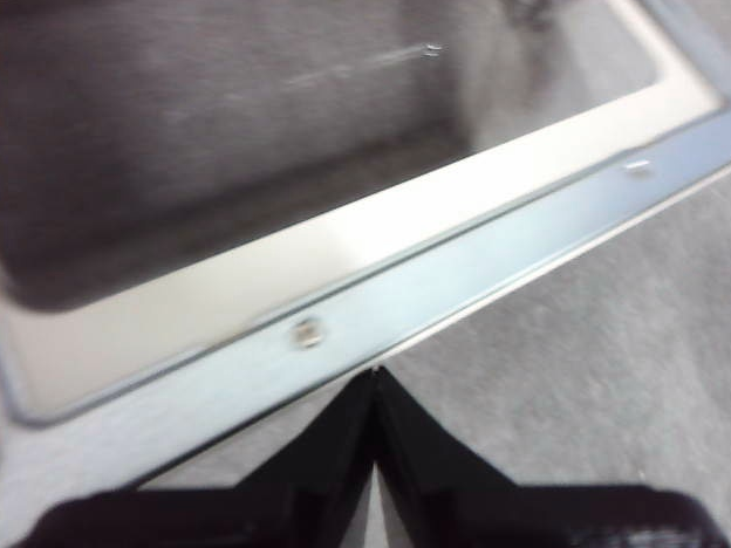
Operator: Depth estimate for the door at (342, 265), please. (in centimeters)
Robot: 19.7 cm
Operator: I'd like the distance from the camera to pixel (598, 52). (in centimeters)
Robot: 29.3 cm
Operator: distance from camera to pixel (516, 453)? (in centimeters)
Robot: 24.1 cm
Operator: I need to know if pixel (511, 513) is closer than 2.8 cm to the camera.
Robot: no
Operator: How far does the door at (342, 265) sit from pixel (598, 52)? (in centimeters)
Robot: 20.4 cm
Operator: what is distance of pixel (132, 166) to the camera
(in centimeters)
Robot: 19.3 cm
